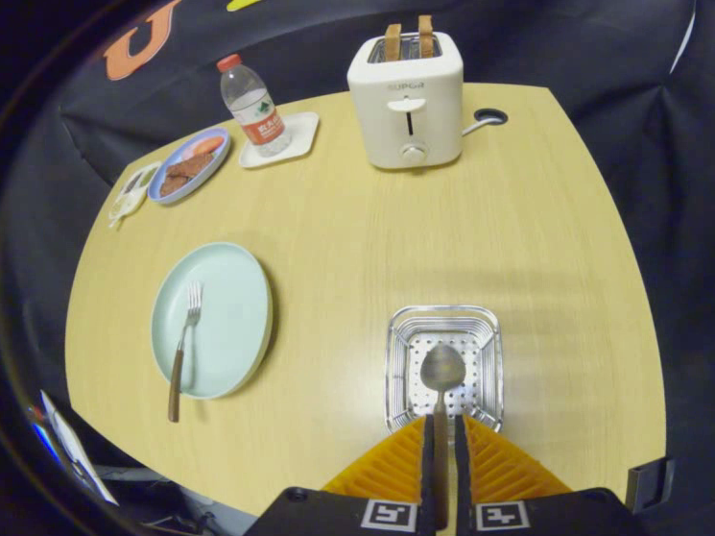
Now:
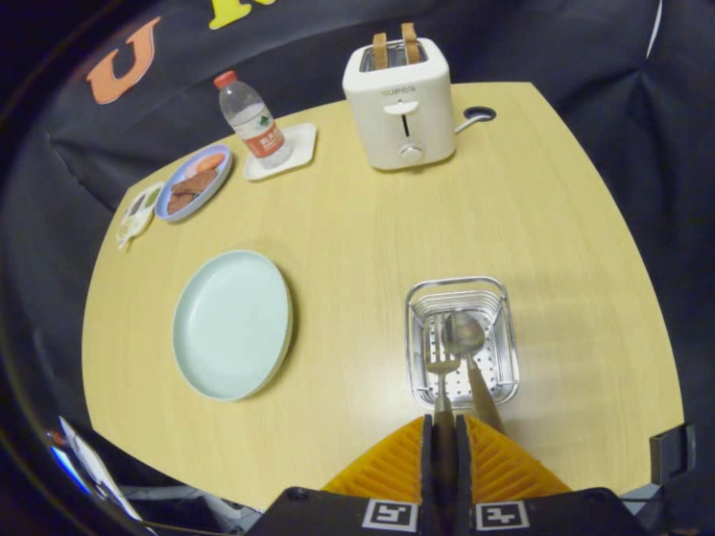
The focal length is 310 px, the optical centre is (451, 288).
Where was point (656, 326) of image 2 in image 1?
[650, 354]
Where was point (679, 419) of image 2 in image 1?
[660, 452]
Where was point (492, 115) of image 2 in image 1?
[504, 119]
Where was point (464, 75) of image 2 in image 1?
[479, 75]
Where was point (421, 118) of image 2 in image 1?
[427, 117]
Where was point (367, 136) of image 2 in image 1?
[368, 132]
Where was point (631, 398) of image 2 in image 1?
[616, 427]
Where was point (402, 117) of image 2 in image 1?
[407, 115]
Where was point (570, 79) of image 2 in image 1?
[589, 87]
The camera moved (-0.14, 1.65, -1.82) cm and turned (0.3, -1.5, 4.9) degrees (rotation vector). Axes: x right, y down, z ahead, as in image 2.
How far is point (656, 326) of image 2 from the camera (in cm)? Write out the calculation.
Same point in image 1: (650, 354)
Lens distortion: too large to triangulate
Estimated depth ≈ 28.8 cm
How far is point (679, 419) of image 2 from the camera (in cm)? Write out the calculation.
Same point in image 1: (660, 452)
Lens distortion: too large to triangulate
Estimated depth ≈ 23.6 cm
